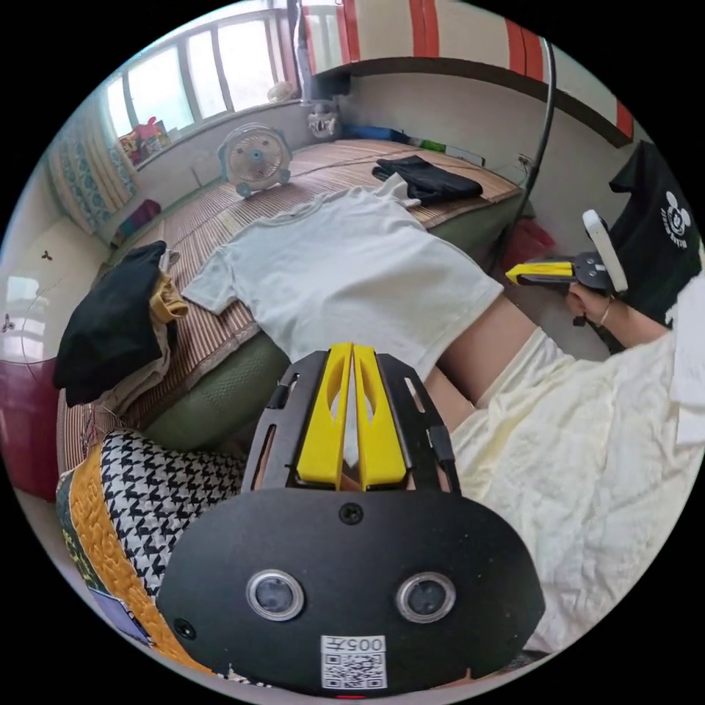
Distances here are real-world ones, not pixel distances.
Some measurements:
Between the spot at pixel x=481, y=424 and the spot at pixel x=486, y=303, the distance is 186 mm.
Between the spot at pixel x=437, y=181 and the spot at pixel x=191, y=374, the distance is 922 mm.
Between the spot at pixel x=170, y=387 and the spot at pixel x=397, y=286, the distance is 476 mm.
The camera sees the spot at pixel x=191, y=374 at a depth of 333 mm.
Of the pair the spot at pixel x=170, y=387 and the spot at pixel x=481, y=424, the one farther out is the spot at pixel x=170, y=387.
